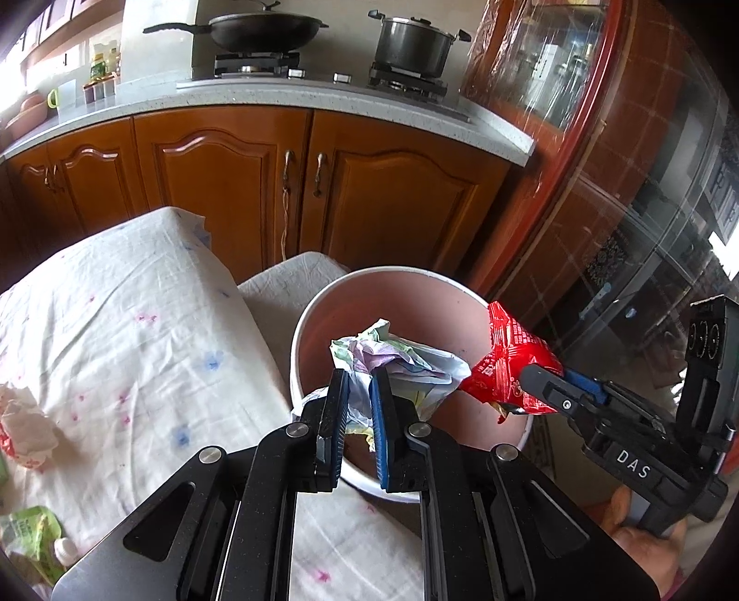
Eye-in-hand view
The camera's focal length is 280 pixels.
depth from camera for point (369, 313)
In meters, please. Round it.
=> 0.29 meters.
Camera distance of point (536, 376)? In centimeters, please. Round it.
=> 13 centimeters.
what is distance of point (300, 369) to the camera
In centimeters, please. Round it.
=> 19 centimeters.
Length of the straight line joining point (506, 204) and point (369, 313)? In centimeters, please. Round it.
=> 58 centimeters.
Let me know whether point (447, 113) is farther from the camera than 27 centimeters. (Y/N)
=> Y.
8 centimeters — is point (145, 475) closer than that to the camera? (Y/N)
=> N.
